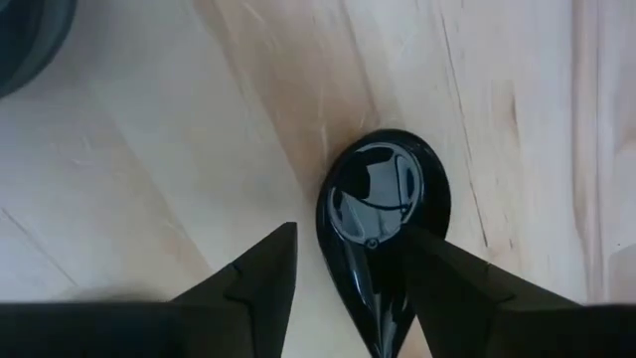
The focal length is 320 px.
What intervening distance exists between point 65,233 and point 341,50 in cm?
10.9

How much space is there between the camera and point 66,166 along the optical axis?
99mm

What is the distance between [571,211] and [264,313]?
0.15 metres

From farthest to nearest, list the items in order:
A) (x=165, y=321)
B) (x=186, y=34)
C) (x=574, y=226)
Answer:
(x=574, y=226) → (x=186, y=34) → (x=165, y=321)

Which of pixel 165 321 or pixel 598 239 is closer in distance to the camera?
pixel 165 321

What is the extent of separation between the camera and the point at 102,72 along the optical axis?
92 mm

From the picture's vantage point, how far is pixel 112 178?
0.339ft

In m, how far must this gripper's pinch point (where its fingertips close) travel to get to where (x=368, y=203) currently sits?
0.01

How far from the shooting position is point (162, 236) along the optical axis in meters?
0.11

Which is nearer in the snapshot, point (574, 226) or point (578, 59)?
point (578, 59)

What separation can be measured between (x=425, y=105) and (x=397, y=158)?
0.02 metres

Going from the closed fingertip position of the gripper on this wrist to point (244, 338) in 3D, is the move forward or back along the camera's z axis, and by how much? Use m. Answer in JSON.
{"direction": "back", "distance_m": 0.054}

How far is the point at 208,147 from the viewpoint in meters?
0.11

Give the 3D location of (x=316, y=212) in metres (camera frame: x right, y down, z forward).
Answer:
(-0.001, 0.011, 0.117)

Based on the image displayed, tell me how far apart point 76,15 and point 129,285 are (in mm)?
89

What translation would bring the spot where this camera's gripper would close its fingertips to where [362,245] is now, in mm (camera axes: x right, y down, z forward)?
(4, 4, 5)

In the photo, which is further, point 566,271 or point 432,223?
point 566,271

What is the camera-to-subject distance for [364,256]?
0.11 m

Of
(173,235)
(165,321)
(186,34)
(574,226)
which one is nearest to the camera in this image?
(165,321)

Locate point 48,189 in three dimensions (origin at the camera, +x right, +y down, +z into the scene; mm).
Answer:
(-86, 2, 101)

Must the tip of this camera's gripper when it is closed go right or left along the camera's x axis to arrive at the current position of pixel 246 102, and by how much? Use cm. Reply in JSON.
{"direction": "left", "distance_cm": 3.4}

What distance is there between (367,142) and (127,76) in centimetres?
7.6

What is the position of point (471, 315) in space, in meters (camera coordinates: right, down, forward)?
(0.031, 0.027, 0.065)

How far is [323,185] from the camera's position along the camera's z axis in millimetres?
115

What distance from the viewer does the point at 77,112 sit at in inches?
3.73

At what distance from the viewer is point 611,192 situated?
5.87 inches

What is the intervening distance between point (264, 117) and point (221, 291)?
0.06 m
